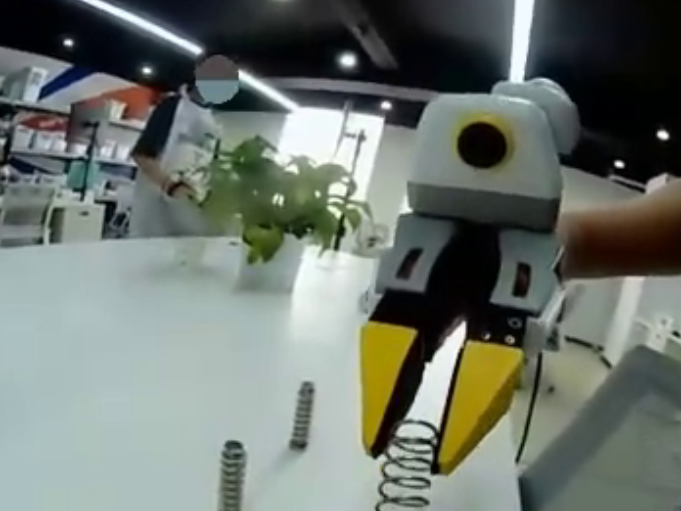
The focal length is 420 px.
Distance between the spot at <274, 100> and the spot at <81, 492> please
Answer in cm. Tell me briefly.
Around 601.1 cm.
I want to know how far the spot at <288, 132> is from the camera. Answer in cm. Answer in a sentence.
I'd say 578.1 cm.
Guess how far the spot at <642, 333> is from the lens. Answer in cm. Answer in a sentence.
The spot at <642, 333> sits about 355.4 cm away.
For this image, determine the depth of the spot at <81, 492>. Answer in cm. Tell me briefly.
Approximately 19.7 cm.
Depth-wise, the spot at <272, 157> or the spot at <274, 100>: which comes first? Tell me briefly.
The spot at <272, 157>, it seems.
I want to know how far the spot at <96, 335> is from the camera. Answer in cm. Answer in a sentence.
It's roughly 45.5 cm from the lens.
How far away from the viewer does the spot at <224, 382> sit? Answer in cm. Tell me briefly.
Roughly 40.8 cm.
